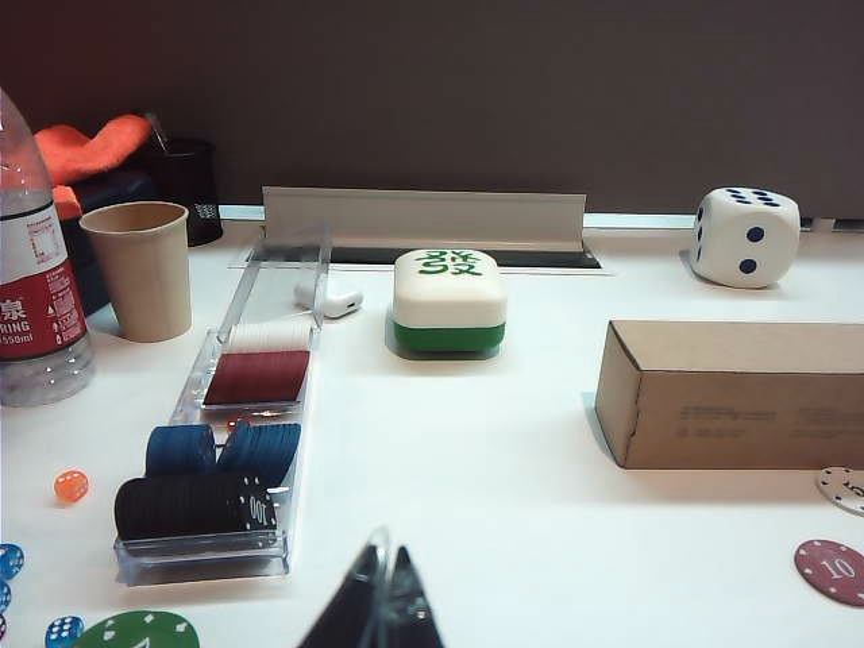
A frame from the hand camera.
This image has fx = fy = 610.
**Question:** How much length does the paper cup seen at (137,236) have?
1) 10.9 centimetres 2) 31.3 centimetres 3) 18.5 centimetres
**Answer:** 1

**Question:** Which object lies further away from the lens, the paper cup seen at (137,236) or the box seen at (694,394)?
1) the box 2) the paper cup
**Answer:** 2

